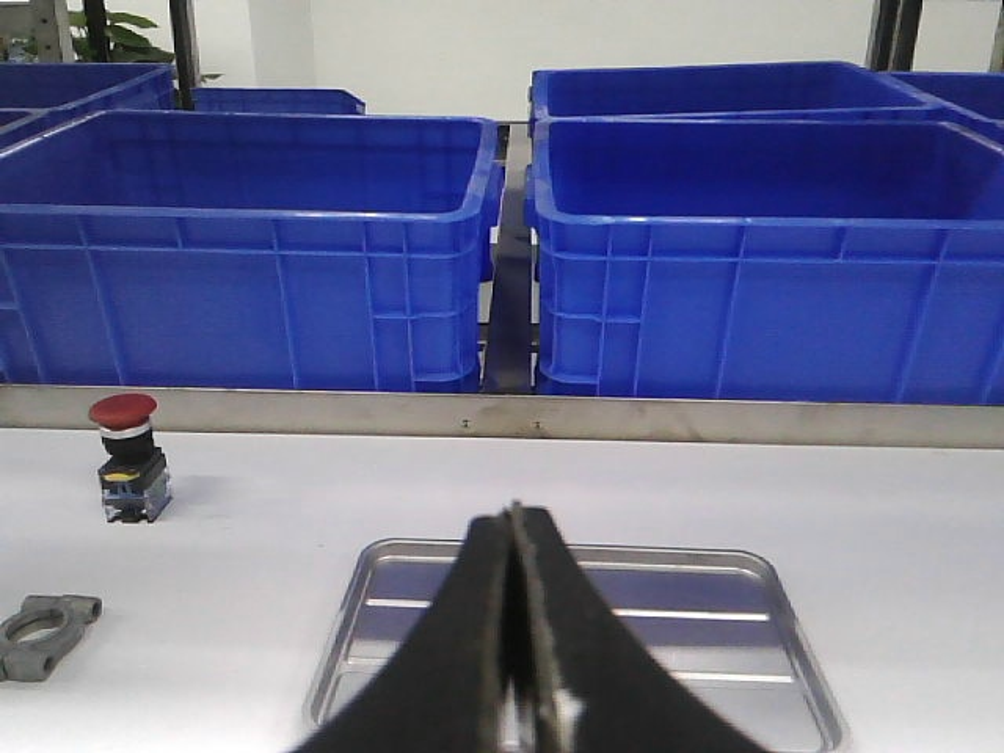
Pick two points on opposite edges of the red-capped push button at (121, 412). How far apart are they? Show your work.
Real size ≈ 3.6 cm
Opposite edges: (90, 412), (152, 412)
Size in the image = 152 - 90 = 62 px
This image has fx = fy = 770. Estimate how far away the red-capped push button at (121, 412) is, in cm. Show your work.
Distance from the camera = focal length · real size / size in the image = 770 · 3.6 / 62 = 44.7 cm
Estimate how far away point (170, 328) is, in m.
0.59
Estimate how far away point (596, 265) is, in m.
0.55
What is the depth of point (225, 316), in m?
0.59
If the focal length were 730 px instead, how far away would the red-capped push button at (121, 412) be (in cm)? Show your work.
Distance from the camera = focal length · real size / size in the image = 730 · 3.6 / 62 = 42.4 cm
